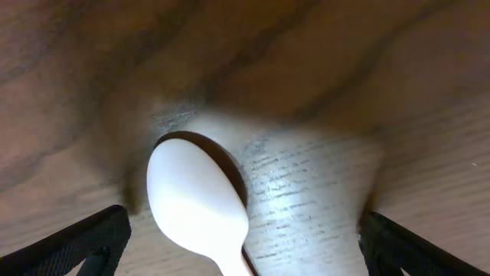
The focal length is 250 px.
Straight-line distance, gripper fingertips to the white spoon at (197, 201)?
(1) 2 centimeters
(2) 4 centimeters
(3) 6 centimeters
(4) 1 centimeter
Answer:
1
